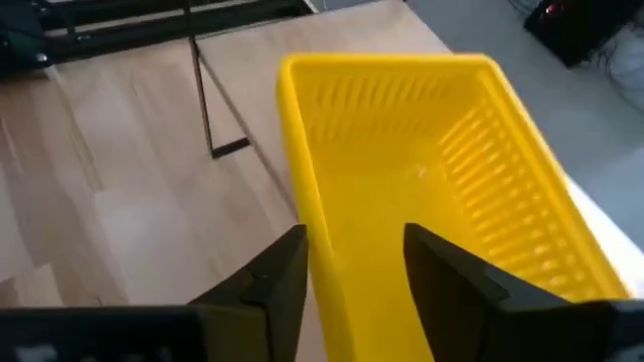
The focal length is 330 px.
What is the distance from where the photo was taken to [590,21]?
209.5 cm

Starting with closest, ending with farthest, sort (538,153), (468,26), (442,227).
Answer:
(538,153), (442,227), (468,26)

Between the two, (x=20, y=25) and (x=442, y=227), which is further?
(x=20, y=25)

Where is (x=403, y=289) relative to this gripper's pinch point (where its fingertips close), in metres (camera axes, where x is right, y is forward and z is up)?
(0.028, 0.066, -0.038)

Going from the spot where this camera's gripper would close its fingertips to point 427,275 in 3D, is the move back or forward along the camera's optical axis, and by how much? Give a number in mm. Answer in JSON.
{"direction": "back", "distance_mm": 23}

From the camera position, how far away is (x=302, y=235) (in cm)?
9.5

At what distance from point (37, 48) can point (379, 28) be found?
35.8cm

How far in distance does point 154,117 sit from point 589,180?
2.187 m

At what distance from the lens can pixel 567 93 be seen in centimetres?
214.6

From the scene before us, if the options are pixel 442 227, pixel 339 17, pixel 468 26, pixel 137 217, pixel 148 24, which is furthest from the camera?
pixel 468 26

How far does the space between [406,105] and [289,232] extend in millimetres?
131

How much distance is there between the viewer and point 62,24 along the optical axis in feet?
1.223

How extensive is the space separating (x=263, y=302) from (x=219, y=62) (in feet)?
0.664

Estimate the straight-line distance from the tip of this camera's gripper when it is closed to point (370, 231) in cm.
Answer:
7.9

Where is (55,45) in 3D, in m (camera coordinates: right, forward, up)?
(-0.307, 0.363, 0.154)

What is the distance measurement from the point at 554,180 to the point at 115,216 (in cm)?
34.4

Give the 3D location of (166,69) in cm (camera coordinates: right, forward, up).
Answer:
(-19.8, 39.3, 13.7)

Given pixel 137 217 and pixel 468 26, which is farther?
pixel 468 26

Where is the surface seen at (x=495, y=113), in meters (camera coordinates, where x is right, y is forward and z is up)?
(0.098, 0.194, 0.042)

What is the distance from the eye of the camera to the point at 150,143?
1.124ft

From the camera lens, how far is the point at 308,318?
29.8cm

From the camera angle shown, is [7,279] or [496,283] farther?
[7,279]

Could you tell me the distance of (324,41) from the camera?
25.3 cm

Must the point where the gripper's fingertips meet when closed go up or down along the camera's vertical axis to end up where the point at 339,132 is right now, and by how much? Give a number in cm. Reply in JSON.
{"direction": "up", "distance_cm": 5.0}

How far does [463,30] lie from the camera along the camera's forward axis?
7.256ft

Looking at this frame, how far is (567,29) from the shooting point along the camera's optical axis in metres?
2.203

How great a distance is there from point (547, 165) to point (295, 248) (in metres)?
0.156
